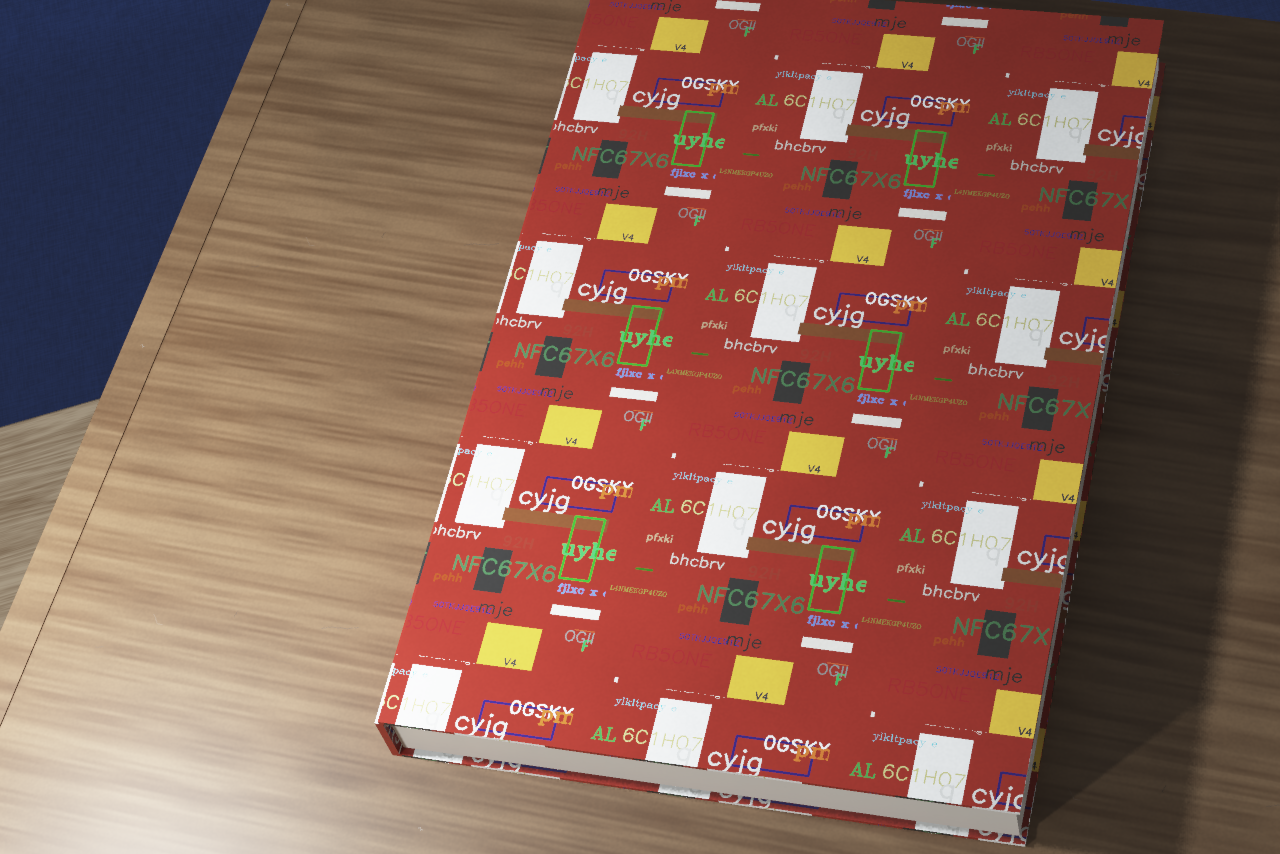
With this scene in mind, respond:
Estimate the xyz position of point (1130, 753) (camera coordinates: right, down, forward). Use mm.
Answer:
(111, 74, 685)

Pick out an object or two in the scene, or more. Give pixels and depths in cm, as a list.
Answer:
- book (791, 412): 72.5 cm

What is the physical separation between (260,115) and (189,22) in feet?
5.964

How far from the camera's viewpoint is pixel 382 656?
73.1 centimetres

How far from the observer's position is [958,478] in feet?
2.323

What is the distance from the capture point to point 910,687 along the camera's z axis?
0.682 m

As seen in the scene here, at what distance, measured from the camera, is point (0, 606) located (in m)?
1.251

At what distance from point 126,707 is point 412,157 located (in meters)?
0.171

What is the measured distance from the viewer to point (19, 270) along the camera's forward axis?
2493 millimetres

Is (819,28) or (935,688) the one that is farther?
(819,28)

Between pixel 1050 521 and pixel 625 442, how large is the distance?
104 millimetres

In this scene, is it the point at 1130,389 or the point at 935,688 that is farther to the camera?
the point at 1130,389

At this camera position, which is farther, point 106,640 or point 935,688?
point 106,640

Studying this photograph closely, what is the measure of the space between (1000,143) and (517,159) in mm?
131

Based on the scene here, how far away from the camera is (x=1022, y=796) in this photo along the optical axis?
664mm

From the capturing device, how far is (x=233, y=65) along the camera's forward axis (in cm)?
256.8

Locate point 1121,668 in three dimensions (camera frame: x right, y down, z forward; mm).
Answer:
(111, 56, 696)

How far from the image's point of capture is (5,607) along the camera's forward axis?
1.250m
